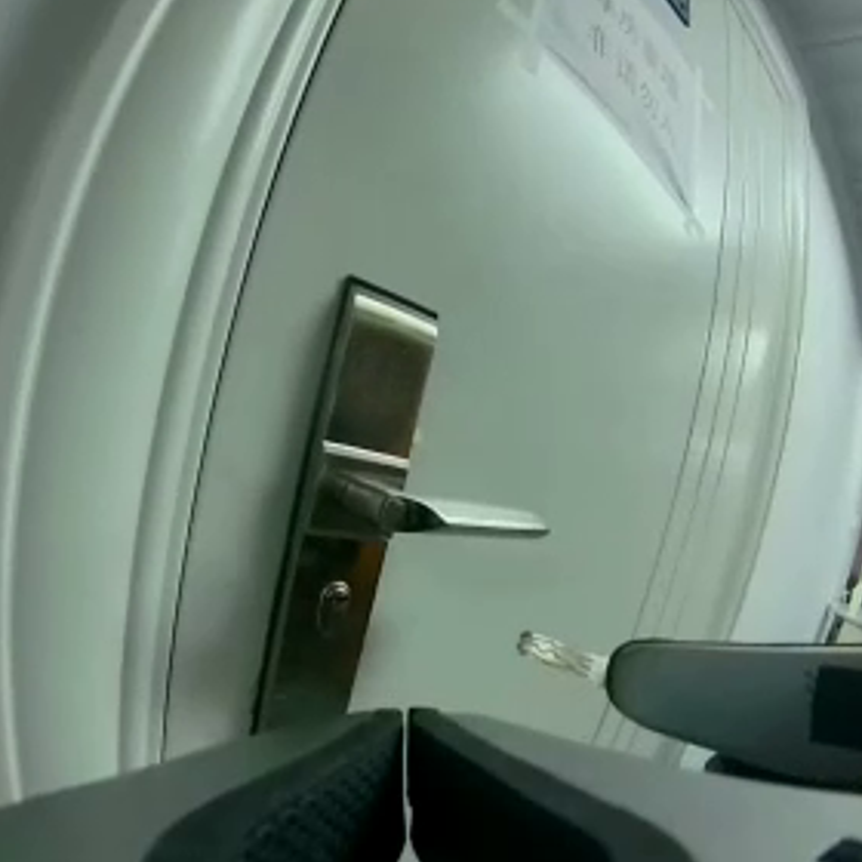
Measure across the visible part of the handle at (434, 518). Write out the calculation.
Actual size: about 12.1 cm
Edge pixels: (336, 497), (522, 538)
Size in pixels = sqrt((522 - 336)^2 + (538 - 497)^2) = 190 px
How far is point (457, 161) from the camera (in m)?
0.28
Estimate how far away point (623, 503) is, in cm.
48.4
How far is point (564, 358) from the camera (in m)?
0.38
